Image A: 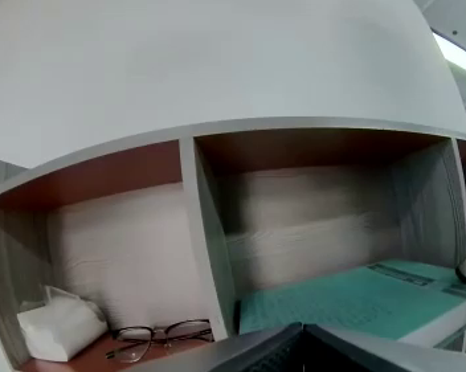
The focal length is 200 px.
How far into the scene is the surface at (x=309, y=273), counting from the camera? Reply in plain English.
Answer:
The depth is 0.257 m.
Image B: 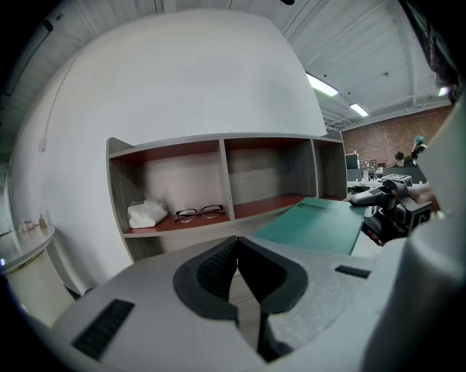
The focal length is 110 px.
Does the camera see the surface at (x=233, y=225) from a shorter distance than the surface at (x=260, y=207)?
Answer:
No.
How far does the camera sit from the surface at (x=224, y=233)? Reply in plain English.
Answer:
The camera is 0.403 m from the surface at (x=224, y=233).
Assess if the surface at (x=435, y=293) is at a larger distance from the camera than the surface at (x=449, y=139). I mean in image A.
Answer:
No.
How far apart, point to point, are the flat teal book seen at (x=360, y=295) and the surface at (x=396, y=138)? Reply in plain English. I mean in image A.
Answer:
My estimate is 0.185 m.
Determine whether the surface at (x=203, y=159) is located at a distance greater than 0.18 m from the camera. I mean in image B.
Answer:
Yes.
